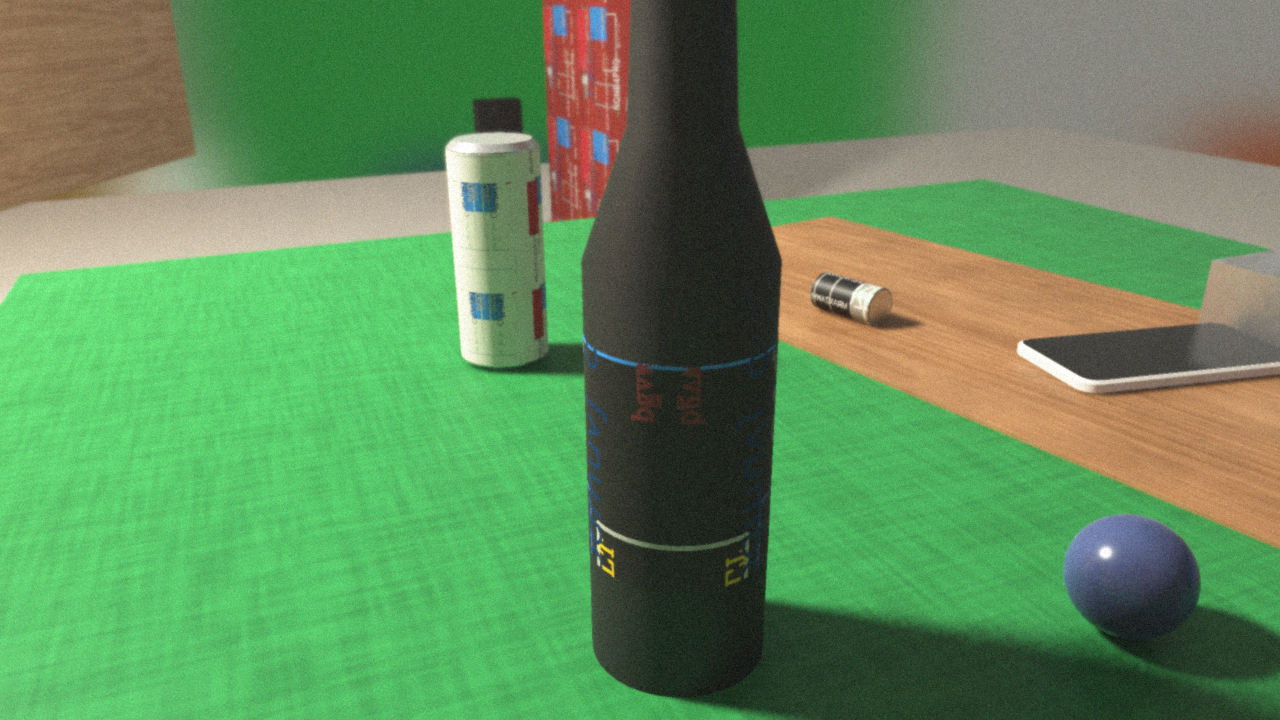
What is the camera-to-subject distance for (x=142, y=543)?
397 mm

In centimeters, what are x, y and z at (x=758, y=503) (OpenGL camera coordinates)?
(3.7, -4.4, -29.7)

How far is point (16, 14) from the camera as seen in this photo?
13.591 feet

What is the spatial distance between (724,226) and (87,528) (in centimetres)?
31.7

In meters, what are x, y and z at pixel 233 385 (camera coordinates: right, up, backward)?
(-0.236, -0.015, -0.555)

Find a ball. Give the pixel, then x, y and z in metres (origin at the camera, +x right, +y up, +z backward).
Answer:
(1132, 577), at (0.162, -0.072, -0.315)

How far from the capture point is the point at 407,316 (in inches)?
26.36

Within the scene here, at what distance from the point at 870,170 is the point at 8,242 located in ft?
12.507

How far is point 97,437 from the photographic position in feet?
1.613

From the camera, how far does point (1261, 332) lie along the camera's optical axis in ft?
1.969

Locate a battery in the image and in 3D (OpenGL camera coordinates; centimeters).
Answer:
(851, 298), at (14.1, 4.1, -63.6)

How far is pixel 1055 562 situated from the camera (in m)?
0.380

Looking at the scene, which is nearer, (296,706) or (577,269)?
(296,706)

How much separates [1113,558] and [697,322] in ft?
0.562

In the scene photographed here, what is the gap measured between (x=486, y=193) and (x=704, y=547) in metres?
0.302

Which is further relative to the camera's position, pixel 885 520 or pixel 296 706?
pixel 885 520

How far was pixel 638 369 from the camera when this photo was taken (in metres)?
0.271

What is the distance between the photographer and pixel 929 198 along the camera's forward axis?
1028mm

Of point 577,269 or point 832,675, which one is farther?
point 577,269
